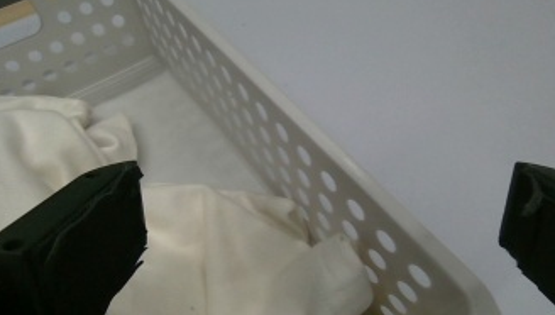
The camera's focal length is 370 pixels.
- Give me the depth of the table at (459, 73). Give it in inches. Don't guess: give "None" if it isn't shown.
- 10 inches.
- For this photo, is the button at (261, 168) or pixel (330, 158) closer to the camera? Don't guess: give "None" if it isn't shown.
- None
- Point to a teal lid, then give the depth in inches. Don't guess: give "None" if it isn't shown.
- None
